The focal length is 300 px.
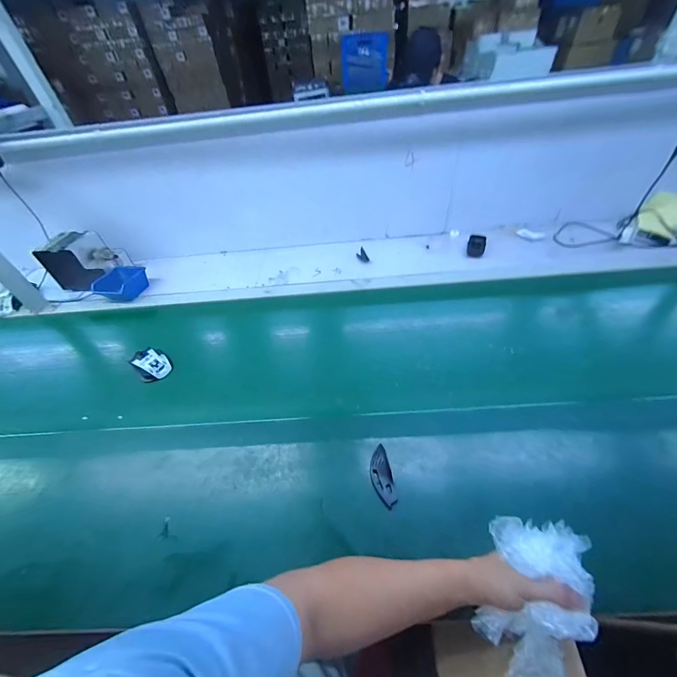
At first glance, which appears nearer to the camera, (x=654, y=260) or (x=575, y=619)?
(x=575, y=619)

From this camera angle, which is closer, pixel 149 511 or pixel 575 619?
pixel 575 619

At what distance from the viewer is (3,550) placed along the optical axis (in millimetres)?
497

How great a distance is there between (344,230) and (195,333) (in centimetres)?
70.9

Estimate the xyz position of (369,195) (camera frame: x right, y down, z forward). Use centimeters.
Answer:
(10.2, -46.8, 97.8)

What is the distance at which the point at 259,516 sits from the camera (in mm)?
495

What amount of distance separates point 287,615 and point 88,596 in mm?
367

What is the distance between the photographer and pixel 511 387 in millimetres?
611

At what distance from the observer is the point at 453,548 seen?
0.453 meters

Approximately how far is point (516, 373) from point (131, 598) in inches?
30.29

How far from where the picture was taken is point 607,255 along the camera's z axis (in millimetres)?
880

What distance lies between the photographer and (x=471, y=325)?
0.727 metres

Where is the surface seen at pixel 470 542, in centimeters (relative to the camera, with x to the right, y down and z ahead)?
(20.0, 31.0, 45.6)

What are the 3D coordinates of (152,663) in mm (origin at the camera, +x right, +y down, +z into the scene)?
(-119, 209, 193)

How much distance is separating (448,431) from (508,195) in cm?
88.9

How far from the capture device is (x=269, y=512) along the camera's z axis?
49.8cm

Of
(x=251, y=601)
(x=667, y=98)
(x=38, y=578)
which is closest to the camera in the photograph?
(x=251, y=601)

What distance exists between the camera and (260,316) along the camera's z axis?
4.093ft

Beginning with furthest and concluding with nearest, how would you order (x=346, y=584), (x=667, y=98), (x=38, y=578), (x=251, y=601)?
(x=667, y=98) → (x=38, y=578) → (x=346, y=584) → (x=251, y=601)

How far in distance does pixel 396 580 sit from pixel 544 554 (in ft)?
0.570

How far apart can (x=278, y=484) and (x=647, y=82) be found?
1.309m

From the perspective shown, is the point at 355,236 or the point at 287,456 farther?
the point at 355,236

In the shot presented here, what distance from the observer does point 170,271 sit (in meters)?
1.018
